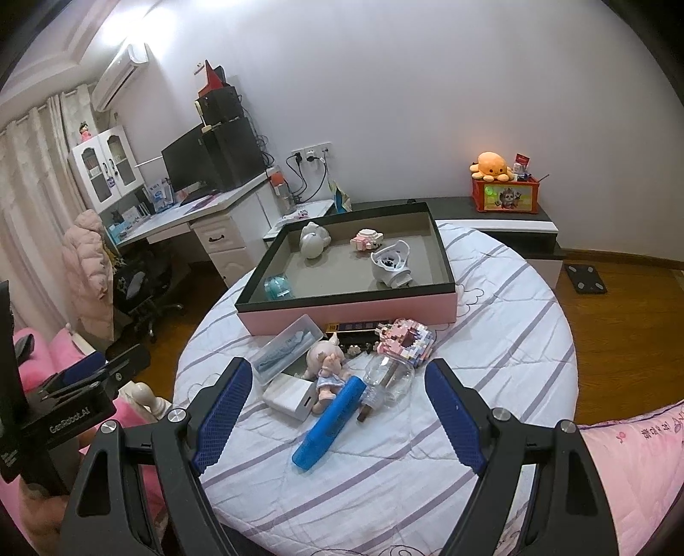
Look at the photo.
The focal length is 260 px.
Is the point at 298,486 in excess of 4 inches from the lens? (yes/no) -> Yes
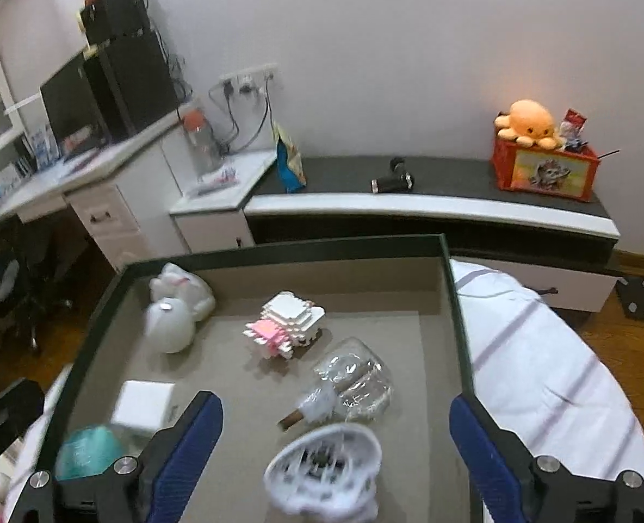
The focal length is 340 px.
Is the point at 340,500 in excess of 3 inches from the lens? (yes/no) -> Yes
